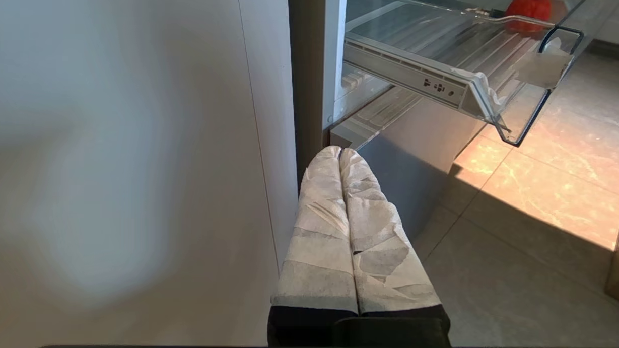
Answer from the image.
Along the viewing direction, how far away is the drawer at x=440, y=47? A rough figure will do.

63 cm.

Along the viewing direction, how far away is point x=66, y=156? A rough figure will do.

29 cm.

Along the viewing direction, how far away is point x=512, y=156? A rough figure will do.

175 cm.

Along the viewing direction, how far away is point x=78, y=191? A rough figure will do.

31 cm.

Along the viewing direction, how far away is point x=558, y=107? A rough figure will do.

207 cm.

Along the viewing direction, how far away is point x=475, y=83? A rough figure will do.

41 cm.

